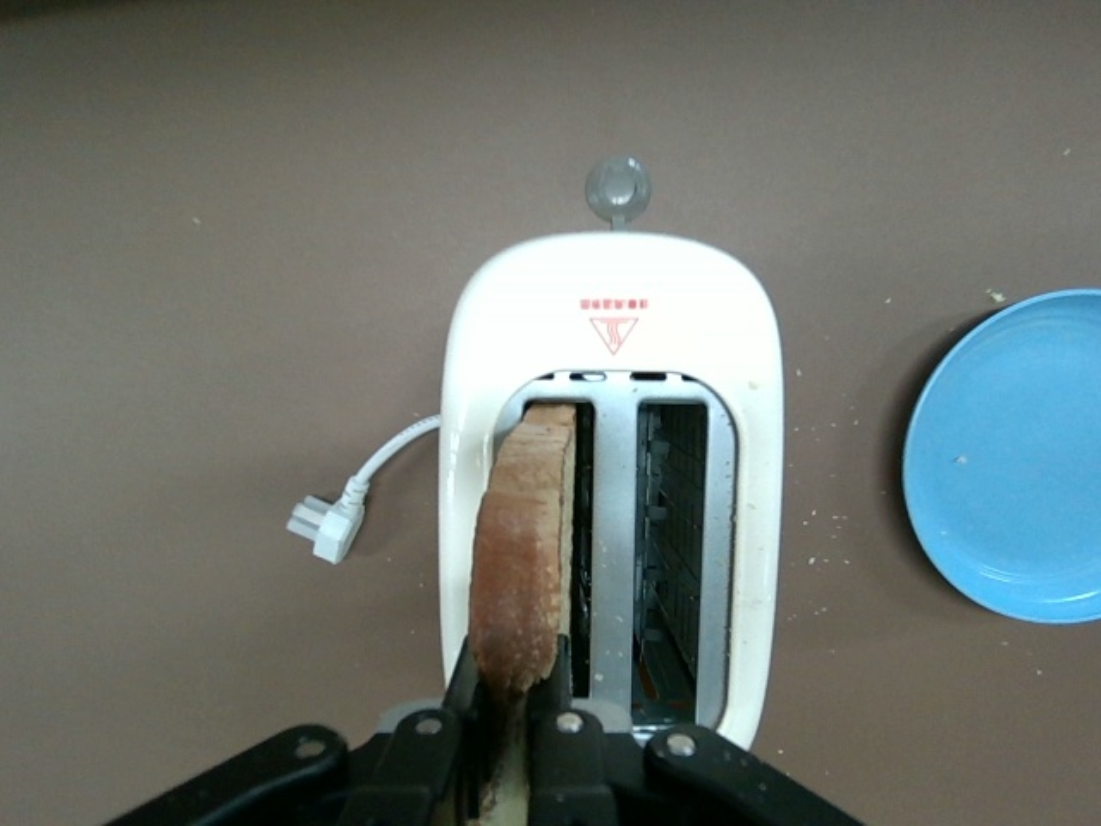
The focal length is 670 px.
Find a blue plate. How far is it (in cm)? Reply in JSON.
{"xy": [1003, 439], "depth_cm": 39.8}
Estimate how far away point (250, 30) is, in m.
0.369
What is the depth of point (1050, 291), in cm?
39.9
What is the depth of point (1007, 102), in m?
0.387
